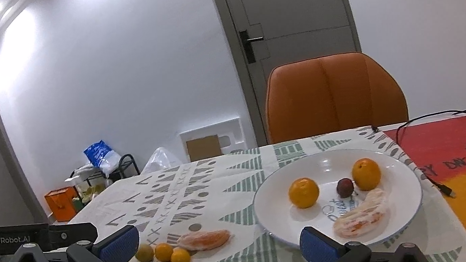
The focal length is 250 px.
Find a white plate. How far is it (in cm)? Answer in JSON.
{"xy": [281, 217], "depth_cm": 29.7}
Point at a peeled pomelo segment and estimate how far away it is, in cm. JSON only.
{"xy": [202, 240], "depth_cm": 29.8}
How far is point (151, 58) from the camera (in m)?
1.667
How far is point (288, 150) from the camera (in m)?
0.500
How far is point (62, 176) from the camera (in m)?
2.234
